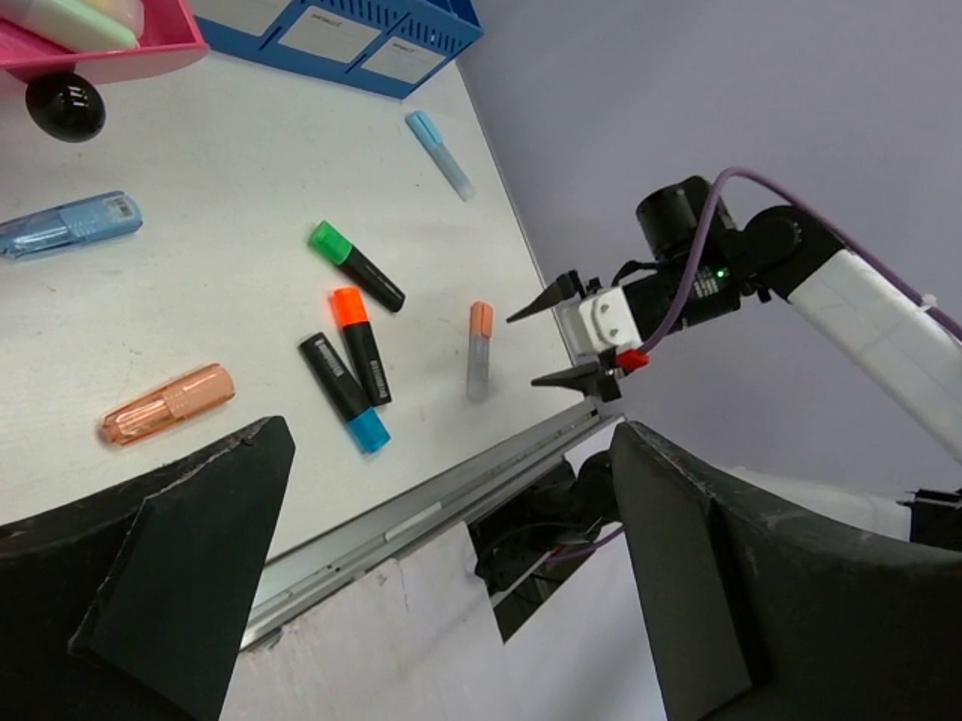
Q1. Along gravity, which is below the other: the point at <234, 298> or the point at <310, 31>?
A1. The point at <234, 298>

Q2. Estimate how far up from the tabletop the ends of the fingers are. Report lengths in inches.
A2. 10.9 inches

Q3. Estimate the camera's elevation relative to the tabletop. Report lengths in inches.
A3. 14.8 inches

